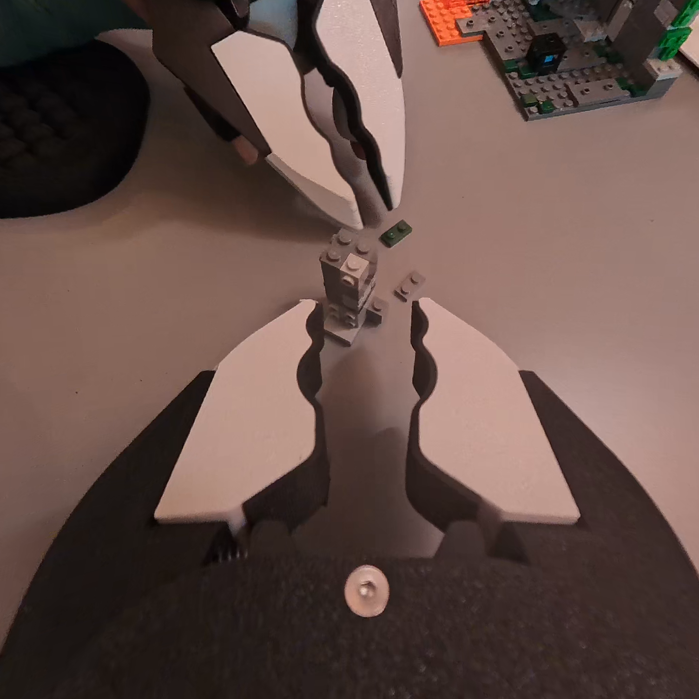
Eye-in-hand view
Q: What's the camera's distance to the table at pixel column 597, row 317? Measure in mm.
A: 182 mm.
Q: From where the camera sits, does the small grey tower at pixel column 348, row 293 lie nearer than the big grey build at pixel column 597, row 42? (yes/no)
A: Yes.
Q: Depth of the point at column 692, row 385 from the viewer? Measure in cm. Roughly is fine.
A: 17 cm.
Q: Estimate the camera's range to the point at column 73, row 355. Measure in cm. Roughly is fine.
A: 18 cm.
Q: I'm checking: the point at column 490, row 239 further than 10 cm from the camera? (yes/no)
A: Yes.
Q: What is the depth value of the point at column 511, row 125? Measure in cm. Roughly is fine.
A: 22 cm.
